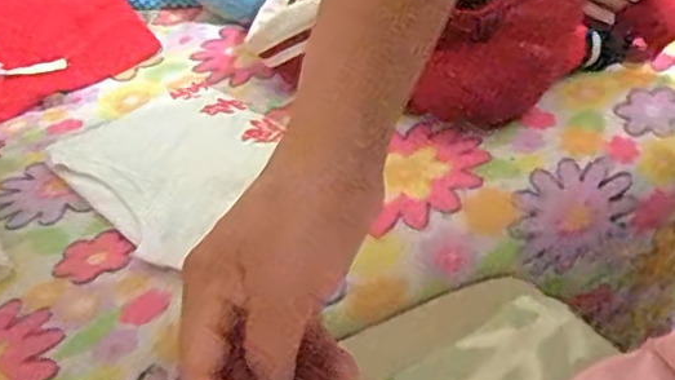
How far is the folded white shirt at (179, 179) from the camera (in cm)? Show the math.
Endpoints: (262, 113), (140, 259)
Actual size: about 17.2 cm
Apparent size = sqrt((262 - 140)^2 + (259 - 113)^2) = 190 px
Focal length: about 770 px
Depth = focal length * actual size / apparent size = 770 * 17.2 / 190 = 69.7 cm
